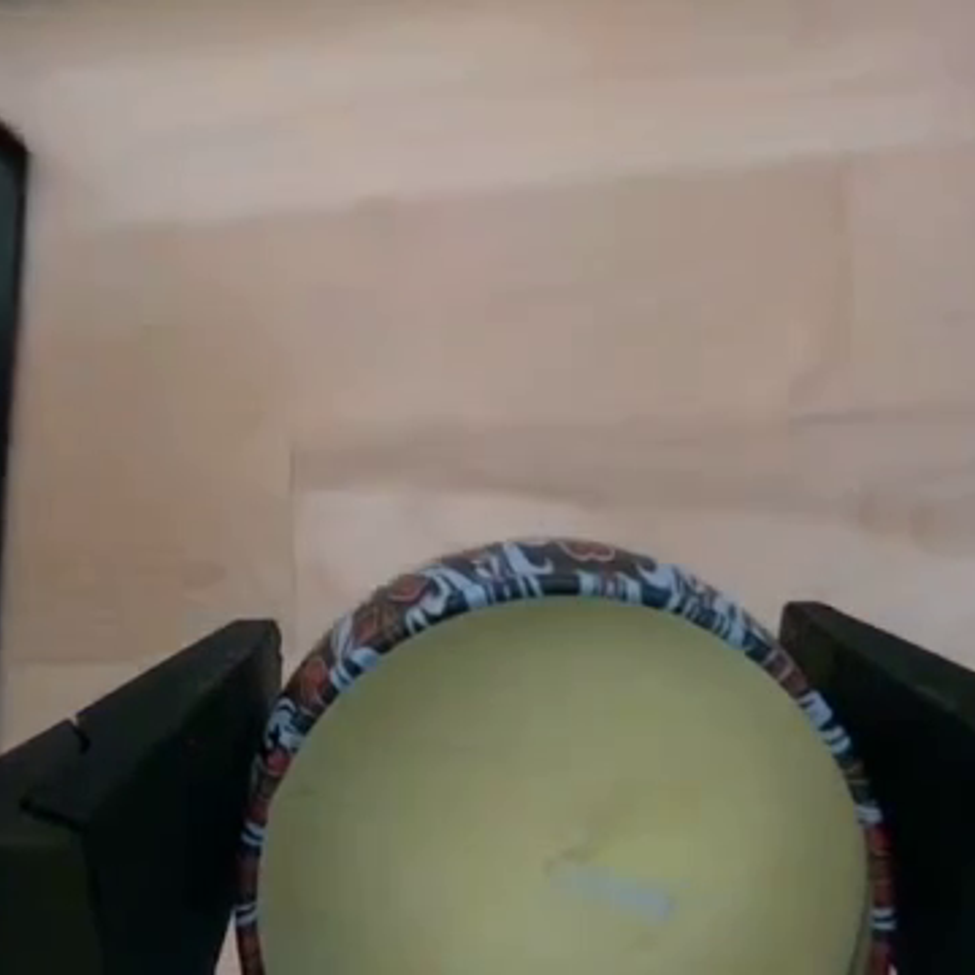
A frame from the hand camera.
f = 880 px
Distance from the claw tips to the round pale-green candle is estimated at 0.03 m.
